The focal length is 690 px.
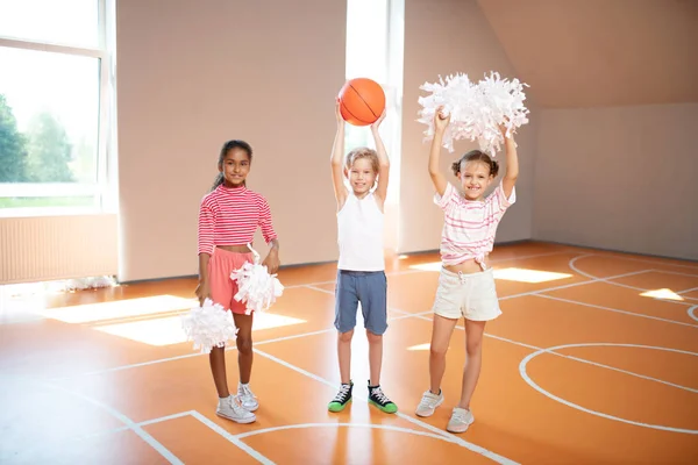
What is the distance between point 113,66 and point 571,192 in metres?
6.49

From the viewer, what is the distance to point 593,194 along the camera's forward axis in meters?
9.58

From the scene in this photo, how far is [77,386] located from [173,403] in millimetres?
625

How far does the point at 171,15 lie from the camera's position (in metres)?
6.45

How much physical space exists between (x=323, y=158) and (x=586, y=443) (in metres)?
5.18

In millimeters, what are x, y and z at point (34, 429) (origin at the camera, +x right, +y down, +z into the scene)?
(-1429, 895, 3113)

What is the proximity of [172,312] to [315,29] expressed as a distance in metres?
3.67

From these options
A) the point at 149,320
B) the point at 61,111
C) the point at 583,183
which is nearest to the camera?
the point at 149,320

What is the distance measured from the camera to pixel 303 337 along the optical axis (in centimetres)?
477

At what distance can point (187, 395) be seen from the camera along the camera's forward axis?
11.8 ft

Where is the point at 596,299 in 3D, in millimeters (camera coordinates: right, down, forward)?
(2257, 611, 6262)

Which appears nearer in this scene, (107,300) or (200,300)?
(200,300)

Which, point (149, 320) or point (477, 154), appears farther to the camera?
point (149, 320)

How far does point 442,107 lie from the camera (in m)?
3.11

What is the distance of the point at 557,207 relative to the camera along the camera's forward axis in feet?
32.9

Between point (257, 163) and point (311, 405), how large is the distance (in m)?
4.12

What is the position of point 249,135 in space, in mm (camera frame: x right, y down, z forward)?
(-1033, -1009, 7121)

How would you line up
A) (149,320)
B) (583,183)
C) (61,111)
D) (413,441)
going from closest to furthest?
(413,441) → (149,320) → (61,111) → (583,183)

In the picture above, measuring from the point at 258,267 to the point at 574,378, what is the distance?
6.73 feet

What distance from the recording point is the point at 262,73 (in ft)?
23.4

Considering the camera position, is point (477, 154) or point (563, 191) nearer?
point (477, 154)

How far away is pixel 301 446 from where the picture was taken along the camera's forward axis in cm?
297

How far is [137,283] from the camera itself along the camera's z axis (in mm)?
6547
